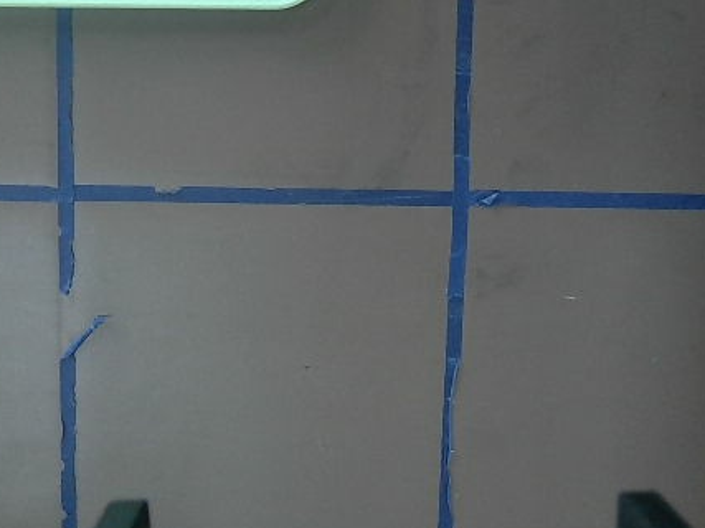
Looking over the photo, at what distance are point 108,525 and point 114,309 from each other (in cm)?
35.6

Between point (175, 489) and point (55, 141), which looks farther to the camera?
point (175, 489)

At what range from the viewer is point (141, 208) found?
0.466 m

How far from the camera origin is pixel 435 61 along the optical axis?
464 millimetres

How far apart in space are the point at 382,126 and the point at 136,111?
0.492 ft

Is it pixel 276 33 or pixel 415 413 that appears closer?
pixel 276 33

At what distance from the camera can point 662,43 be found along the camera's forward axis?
0.470 meters

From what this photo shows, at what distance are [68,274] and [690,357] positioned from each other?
0.395m

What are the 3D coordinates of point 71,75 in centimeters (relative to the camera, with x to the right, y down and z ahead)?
(-16.9, -11.4, 45.3)

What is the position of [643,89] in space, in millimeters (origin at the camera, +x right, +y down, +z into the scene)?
(177, -107, 473)

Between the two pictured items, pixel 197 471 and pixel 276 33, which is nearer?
pixel 276 33

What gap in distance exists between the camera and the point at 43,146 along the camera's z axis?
18.03 inches

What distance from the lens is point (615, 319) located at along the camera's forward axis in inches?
19.36

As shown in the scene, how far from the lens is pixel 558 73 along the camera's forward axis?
46.9 cm

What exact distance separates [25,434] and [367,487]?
0.220m

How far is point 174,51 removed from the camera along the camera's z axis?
0.454 meters

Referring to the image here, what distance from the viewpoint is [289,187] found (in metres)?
0.470

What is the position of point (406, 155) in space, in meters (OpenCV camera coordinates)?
(0.033, -0.066, 0.471)

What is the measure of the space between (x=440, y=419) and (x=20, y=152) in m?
0.309

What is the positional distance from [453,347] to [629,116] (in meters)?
0.179

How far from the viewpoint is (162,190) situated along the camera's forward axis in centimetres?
46.6
